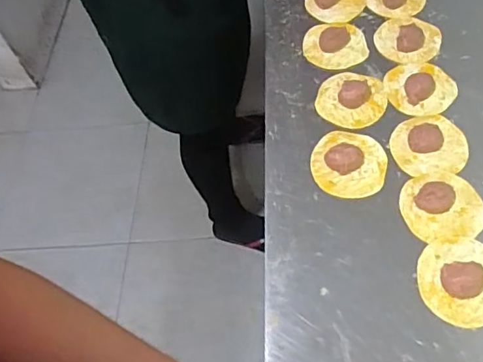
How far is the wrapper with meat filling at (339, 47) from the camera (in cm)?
68.4
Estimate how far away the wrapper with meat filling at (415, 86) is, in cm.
63.2
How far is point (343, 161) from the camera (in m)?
0.562
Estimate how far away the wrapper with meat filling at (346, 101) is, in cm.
61.9
